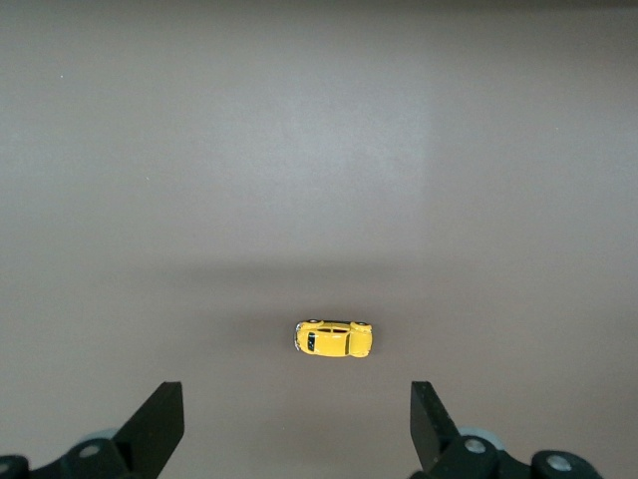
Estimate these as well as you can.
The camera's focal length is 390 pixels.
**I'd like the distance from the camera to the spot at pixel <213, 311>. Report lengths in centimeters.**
about 55.4 cm

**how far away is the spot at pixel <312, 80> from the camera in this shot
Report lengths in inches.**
about 20.4 in

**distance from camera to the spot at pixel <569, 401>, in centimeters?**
about 58.1 cm

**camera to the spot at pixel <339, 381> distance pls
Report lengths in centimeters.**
about 57.0 cm

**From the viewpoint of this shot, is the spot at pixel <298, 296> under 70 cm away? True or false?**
true

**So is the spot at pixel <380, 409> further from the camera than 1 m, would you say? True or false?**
false

